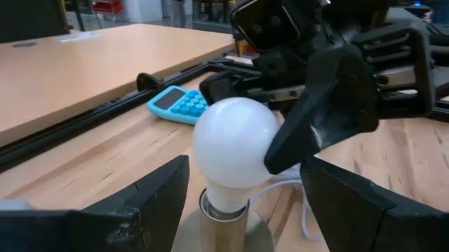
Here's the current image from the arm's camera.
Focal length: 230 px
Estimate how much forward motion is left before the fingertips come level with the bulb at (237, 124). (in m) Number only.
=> 0.020
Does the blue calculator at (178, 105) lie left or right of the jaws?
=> left
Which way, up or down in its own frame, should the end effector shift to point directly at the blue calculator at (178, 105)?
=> down
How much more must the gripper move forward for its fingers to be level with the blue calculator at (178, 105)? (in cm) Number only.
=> 32.4
